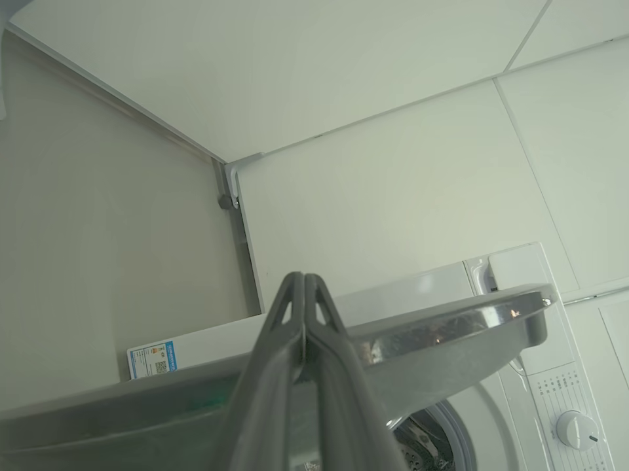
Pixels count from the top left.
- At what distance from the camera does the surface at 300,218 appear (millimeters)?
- About 1048 mm
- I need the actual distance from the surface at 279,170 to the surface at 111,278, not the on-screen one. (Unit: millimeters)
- About 623 mm
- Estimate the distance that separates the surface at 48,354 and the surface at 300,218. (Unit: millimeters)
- About 715 mm
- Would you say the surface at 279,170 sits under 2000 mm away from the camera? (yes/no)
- Yes
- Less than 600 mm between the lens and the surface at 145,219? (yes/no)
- No
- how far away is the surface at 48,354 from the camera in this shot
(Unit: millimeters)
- About 495 mm
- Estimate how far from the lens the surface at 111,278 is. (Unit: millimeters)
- About 668 mm
